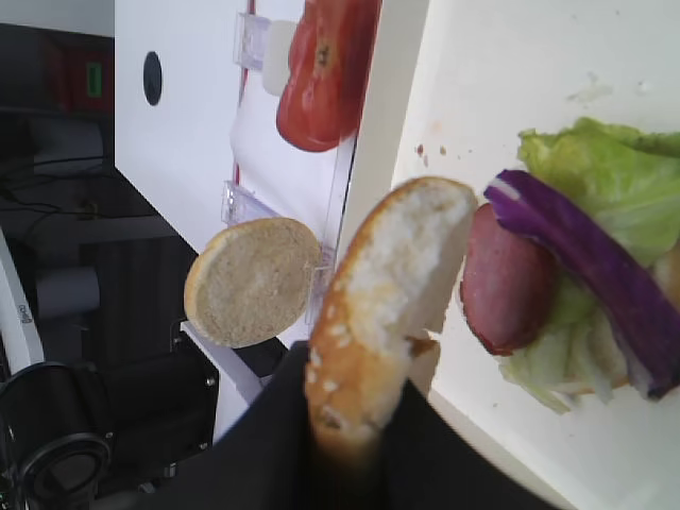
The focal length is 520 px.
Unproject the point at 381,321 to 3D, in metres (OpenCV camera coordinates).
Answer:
(0.006, 0.014, 0.085)

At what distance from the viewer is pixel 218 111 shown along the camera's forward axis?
0.464m

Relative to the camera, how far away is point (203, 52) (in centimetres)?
47.6

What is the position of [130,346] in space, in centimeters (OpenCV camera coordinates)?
(-131.6, 66.8, 322.9)

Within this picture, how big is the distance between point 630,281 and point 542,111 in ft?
0.278

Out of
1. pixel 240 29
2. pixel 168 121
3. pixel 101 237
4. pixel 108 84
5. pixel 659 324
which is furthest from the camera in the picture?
pixel 101 237

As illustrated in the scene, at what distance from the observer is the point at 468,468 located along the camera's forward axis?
0.071m

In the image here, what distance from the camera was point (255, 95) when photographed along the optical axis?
39.3 cm

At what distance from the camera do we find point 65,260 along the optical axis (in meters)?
3.309

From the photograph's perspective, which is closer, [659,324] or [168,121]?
[659,324]

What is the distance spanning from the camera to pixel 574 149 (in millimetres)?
185

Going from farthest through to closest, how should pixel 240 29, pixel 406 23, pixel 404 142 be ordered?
pixel 240 29
pixel 404 142
pixel 406 23

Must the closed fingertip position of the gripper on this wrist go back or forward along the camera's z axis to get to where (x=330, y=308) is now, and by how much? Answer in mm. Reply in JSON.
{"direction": "back", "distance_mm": 30}

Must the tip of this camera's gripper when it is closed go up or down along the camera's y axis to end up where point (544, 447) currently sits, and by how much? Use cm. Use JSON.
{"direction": "down", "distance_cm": 6.1}

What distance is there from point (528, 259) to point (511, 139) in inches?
2.87

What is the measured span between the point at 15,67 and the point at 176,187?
2307mm

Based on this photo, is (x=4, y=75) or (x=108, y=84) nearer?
(x=108, y=84)

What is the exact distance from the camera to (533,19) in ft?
0.722

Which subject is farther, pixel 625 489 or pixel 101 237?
pixel 101 237

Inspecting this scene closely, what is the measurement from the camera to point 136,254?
3045 millimetres

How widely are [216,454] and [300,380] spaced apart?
2.5 centimetres

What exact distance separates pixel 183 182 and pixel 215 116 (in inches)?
4.09

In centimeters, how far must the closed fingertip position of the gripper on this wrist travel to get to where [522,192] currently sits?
9.9

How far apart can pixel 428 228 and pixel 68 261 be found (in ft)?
12.086

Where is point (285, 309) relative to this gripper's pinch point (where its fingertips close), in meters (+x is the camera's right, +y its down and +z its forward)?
(-0.039, 0.015, 0.228)

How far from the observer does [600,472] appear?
0.710ft

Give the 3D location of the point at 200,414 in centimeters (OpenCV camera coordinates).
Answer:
(-12.6, 15.5, 45.9)
